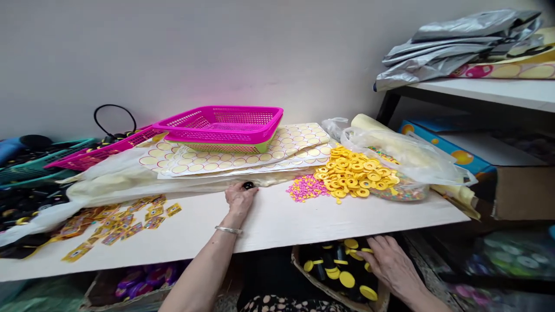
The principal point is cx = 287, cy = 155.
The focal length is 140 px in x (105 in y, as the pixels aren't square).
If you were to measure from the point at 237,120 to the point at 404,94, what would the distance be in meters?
0.64

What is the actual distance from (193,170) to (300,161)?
33.3 centimetres

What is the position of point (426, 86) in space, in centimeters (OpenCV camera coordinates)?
(36.4, -23.9, 36.2)

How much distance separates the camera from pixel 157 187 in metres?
0.46

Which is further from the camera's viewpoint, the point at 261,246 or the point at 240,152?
the point at 240,152

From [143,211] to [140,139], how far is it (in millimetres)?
344

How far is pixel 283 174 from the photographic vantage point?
46.8 cm

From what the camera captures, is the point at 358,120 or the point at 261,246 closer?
the point at 261,246

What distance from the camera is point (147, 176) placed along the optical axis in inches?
17.54

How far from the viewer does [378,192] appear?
37.0 cm

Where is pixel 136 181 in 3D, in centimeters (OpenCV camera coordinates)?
(-50.0, 11.7, 45.6)

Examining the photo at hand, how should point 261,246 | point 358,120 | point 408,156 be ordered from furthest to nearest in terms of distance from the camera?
point 358,120 > point 408,156 > point 261,246

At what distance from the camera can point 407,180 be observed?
35.8cm

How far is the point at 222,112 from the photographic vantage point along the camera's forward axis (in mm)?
571

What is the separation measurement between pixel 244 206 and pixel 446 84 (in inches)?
25.39

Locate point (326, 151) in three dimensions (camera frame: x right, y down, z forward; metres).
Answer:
(0.130, -0.015, 0.469)

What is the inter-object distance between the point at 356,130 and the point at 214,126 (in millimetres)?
574

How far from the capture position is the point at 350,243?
343mm

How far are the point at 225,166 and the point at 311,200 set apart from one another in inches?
11.77

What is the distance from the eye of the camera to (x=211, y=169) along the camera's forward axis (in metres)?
0.43

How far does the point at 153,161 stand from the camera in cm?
43.0

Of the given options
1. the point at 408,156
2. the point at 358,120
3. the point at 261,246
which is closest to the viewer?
the point at 261,246
